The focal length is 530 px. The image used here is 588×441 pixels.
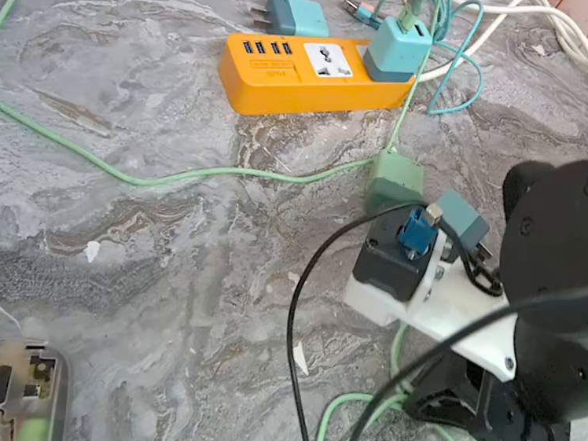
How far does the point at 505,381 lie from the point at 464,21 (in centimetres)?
45.5

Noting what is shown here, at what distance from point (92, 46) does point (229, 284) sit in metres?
0.189

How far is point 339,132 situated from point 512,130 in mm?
196

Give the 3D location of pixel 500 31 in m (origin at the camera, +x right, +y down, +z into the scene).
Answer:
(0.247, -0.212, 0.591)

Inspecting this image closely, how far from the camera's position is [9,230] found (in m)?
0.335

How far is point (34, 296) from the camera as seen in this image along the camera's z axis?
1.050 feet

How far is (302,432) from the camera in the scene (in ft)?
1.029

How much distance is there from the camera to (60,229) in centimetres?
34.2

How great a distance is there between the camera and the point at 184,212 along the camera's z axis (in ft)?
1.200

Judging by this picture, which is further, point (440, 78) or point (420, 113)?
point (440, 78)

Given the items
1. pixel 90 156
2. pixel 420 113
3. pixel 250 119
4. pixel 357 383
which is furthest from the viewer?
pixel 420 113

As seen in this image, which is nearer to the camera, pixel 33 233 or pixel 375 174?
pixel 33 233

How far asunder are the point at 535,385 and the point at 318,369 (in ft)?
0.465

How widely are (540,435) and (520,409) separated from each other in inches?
0.59

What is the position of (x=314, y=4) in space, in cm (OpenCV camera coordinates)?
(2.2, -17.6, 46.9)

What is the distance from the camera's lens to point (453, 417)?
0.891ft

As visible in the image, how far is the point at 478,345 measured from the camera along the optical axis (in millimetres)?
238

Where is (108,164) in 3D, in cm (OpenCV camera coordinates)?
(-10.6, -3.2, 36.5)

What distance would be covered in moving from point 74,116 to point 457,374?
0.281m

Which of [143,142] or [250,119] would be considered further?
[250,119]

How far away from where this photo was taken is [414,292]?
0.763ft

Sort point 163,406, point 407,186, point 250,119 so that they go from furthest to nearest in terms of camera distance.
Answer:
point 250,119, point 407,186, point 163,406

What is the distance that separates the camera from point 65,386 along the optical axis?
0.289 meters
